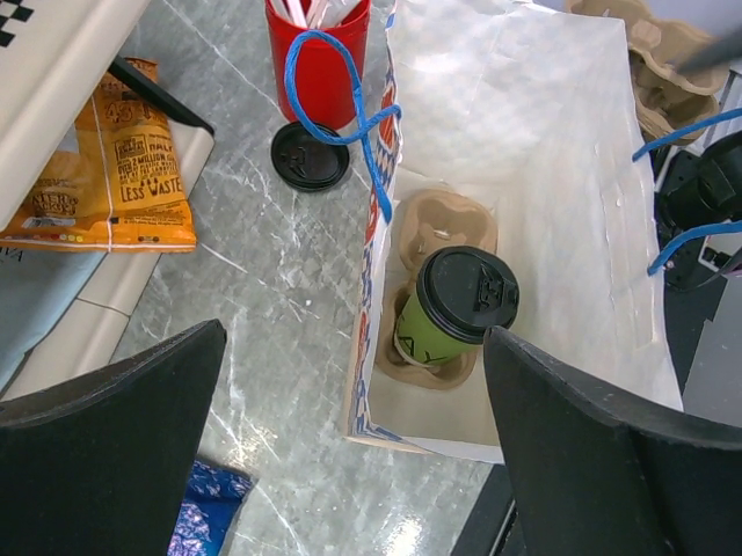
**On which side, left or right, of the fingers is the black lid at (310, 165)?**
left

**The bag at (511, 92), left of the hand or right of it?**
Right, as far as I can tell.

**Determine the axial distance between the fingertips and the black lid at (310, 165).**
Something like 36.7 cm.

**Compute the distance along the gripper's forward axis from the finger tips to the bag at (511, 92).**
Roughly 27.6 cm ahead of the tips.

